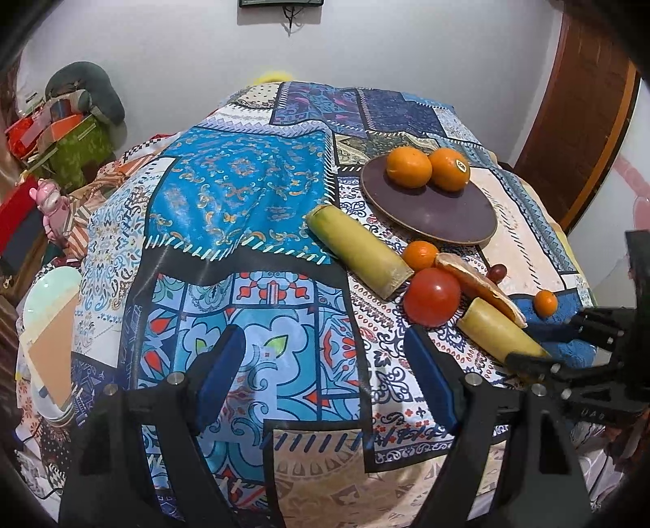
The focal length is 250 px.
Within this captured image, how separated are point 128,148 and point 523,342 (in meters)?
1.78

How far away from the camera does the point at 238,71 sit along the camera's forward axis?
93.9cm

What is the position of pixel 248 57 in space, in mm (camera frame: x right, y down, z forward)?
(-387, -1022, 894)

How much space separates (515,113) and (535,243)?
201.9 centimetres

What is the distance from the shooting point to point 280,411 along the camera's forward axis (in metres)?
0.14

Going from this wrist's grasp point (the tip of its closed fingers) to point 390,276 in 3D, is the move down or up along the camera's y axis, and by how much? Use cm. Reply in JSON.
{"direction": "up", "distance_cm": 2.3}

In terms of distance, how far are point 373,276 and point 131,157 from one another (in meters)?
0.85

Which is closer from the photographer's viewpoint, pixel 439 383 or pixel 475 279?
pixel 439 383

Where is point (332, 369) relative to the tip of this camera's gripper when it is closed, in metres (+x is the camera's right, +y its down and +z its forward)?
(0.005, 0.035, 0.022)

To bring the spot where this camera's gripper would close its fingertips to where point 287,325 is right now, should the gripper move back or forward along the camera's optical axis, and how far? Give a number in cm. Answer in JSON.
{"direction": "forward", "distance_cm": 4.3}

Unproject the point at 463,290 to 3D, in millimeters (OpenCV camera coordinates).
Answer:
(117, 24, 189)

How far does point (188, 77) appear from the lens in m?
0.87

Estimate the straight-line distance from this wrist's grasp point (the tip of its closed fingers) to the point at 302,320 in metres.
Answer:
0.05

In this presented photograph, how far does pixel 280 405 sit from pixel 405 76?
5.286ft

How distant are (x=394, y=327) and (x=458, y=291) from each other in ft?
0.20

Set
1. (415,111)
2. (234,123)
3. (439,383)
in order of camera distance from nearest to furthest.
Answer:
(439,383) → (234,123) → (415,111)

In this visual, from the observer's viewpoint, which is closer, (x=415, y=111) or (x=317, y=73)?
(x=415, y=111)

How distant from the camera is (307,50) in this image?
36.69 inches

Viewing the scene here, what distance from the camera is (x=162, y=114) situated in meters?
0.97

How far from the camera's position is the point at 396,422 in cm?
12.9

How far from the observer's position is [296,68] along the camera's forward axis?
3.298ft

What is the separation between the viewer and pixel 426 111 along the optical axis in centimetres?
53.9

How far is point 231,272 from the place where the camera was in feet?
0.64

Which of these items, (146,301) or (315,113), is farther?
(315,113)

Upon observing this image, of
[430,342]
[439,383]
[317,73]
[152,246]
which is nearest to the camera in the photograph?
[439,383]

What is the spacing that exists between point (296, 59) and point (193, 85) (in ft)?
1.80

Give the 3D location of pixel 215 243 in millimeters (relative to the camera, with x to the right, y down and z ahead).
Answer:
(-111, -18, 233)
